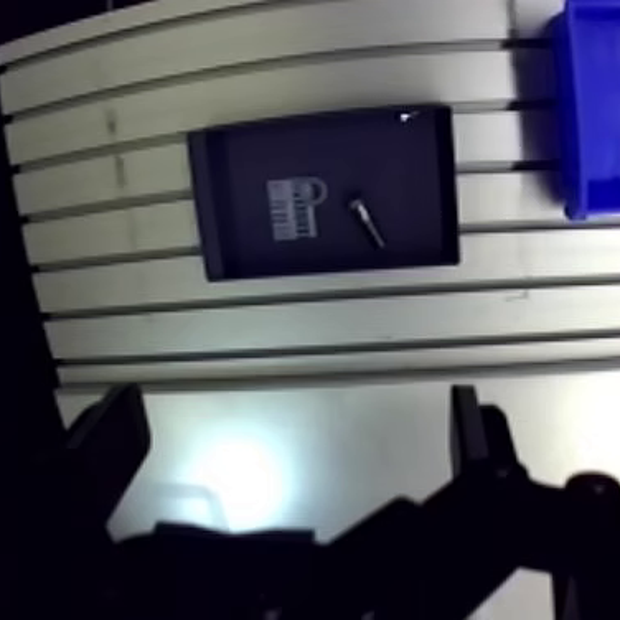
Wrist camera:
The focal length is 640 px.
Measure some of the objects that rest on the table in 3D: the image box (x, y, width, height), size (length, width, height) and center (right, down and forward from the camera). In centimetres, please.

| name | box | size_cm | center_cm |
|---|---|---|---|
| black tray | [188, 106, 270, 174] | [20.6, 13.0, 2.8] | [1.1, -9.2, 50.1] |

